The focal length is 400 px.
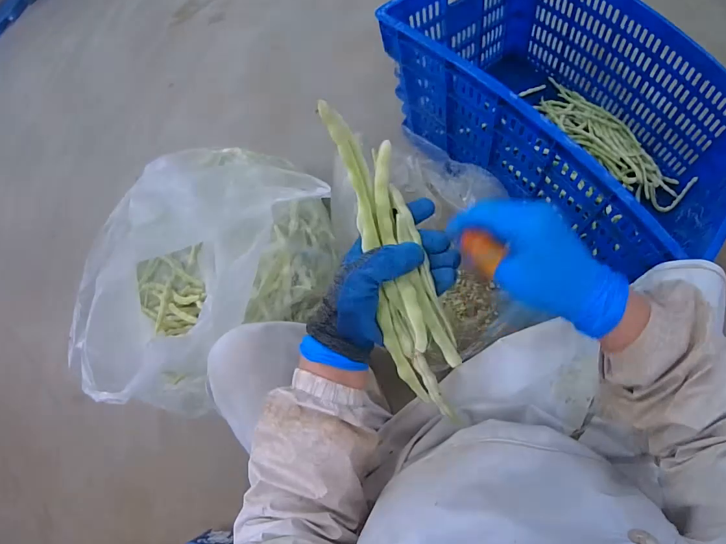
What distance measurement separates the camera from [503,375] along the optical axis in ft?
1.813

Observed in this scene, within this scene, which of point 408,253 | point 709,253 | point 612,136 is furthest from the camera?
point 612,136

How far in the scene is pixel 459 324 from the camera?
0.792m

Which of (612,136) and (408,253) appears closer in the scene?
(408,253)

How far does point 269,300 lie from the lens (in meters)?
0.648

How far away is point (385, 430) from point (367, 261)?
0.716 feet

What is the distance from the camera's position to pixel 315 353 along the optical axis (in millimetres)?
356

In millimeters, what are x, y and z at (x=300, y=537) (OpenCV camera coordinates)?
(-51, 206, 260)

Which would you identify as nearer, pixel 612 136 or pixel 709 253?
pixel 709 253

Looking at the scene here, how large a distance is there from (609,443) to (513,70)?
1086 millimetres

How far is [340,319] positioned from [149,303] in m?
0.548

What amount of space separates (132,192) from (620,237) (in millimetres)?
892

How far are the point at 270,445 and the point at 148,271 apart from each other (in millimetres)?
581

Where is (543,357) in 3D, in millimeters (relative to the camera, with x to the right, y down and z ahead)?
(259, 121, 524)

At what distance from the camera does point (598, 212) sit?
536mm

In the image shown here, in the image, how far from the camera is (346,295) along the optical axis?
34.1 centimetres

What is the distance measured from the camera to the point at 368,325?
1.165ft

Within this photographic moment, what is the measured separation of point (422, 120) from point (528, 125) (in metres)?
0.357

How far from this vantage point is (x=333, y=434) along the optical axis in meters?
0.321

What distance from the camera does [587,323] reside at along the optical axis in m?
0.255

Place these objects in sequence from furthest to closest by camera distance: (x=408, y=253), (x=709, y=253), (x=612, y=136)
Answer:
(x=612, y=136)
(x=709, y=253)
(x=408, y=253)

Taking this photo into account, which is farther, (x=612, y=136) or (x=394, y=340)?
(x=612, y=136)

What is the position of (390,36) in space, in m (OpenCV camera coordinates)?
(0.047, -0.431, 0.639)
